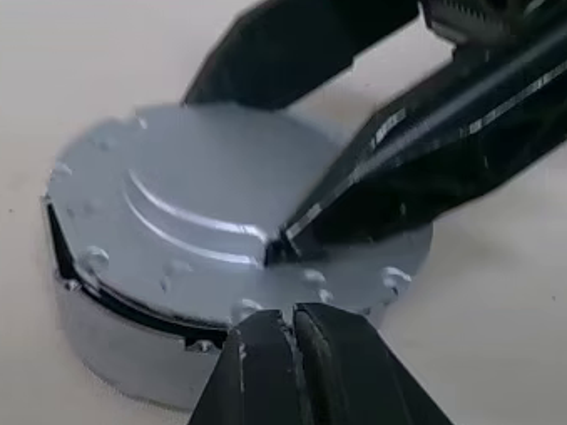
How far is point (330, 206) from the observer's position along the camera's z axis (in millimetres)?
128

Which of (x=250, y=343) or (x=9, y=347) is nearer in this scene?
(x=250, y=343)

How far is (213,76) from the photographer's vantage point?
17.6 cm

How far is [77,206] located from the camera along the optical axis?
0.14 m

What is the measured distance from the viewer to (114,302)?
125mm

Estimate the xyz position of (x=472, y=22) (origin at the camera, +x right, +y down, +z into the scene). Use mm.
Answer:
(43, -44, 159)

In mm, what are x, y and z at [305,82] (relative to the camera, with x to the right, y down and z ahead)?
(6, -35, 185)

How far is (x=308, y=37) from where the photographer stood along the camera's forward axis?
180mm

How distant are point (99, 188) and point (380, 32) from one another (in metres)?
0.09

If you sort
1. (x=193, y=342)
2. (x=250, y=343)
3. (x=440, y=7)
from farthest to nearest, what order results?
1. (x=440, y=7)
2. (x=193, y=342)
3. (x=250, y=343)

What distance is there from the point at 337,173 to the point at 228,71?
0.202 feet

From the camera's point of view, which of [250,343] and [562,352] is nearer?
[250,343]

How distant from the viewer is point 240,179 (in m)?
0.15

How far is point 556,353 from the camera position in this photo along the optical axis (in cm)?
18.3

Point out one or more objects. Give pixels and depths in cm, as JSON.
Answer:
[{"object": "housing", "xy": [119, 337], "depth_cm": 12.8}]

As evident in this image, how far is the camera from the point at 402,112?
12.7 centimetres

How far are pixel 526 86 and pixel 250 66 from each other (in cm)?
7.7

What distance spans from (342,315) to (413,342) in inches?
3.64
